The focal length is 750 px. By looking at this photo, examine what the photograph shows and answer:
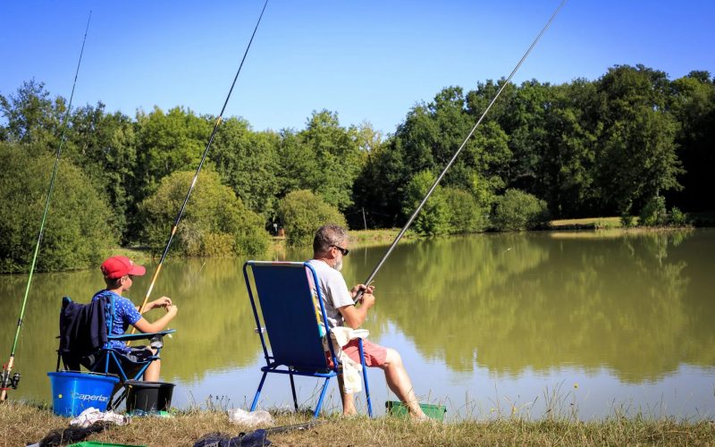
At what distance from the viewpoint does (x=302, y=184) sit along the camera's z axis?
40406mm

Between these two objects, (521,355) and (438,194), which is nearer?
(521,355)

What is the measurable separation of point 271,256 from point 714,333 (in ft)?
60.1

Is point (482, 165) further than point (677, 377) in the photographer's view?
Yes

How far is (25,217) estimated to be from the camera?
65.1ft

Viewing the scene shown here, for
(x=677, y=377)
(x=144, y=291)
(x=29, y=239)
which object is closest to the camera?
(x=677, y=377)

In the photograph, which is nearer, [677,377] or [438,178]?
[438,178]

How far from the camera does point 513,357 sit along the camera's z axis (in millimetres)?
8125

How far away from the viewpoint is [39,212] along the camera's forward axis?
20.2 metres

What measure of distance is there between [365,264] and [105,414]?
57.6 ft

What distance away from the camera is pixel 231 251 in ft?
89.1

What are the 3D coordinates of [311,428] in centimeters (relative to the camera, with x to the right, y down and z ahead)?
(-20, 90, 330)

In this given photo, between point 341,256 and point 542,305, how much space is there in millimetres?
8873

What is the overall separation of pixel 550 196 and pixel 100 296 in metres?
41.2

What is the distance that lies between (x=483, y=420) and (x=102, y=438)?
5.71 feet

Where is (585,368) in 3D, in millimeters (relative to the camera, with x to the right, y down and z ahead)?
(2244, 1427, 7410)

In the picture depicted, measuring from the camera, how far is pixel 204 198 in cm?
2655

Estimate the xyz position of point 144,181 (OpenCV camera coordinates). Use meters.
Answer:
(-10.18, -2.03, 36.00)

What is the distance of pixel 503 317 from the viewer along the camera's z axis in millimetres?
11172

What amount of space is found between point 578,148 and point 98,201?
26.3 metres

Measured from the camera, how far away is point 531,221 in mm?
39188

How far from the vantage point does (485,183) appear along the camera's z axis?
43000mm

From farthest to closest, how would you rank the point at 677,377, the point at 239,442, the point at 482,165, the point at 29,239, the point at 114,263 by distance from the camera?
the point at 482,165 > the point at 29,239 > the point at 677,377 > the point at 114,263 > the point at 239,442
